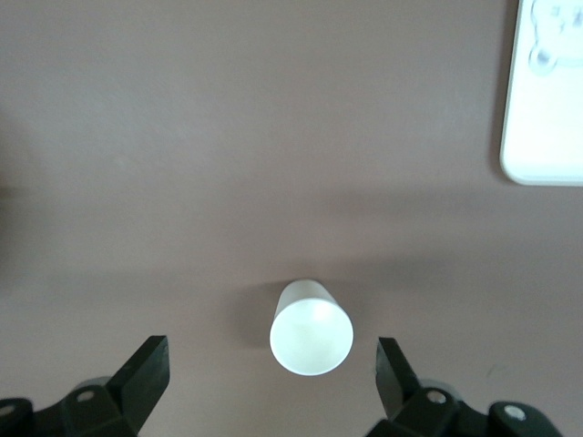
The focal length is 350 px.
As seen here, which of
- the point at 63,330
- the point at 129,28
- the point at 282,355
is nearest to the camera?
the point at 282,355

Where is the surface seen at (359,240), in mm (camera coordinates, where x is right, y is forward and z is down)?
(73, 398, 21)

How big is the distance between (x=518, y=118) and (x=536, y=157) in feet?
0.160

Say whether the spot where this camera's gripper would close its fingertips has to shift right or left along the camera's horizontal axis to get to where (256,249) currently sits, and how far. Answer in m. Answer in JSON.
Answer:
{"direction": "left", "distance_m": 0.032}

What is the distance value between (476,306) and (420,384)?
0.354 m

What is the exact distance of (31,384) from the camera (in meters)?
0.408

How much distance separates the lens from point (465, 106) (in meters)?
0.378

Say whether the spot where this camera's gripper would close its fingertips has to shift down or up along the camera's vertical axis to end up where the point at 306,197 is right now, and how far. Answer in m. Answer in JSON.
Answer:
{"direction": "up", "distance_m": 0.090}

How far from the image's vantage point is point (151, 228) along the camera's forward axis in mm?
384

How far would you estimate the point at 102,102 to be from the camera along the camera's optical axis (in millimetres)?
359

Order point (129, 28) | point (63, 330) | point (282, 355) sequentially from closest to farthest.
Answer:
point (282, 355), point (129, 28), point (63, 330)

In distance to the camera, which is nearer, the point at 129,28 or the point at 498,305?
the point at 129,28

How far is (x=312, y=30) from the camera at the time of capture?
0.357m

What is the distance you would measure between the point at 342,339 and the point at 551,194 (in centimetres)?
29.6

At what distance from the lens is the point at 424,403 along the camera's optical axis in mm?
101

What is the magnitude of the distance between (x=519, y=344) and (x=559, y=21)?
1.199ft

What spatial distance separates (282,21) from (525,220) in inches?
13.64

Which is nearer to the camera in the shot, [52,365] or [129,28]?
[129,28]

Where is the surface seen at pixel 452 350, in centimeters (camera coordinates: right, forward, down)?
(19.3, 42.8, 15.7)

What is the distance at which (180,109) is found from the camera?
1.193ft

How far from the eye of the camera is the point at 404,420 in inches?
3.58

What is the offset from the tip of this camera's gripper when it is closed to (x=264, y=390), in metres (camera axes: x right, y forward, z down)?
(-0.026, 0.261, 0.140)

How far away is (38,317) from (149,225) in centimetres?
16.8

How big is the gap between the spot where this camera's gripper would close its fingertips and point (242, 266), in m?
0.237

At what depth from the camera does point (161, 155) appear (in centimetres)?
37.1

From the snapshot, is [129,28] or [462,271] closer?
[129,28]

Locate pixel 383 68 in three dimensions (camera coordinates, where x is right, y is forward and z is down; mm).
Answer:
(93, 367, -161)
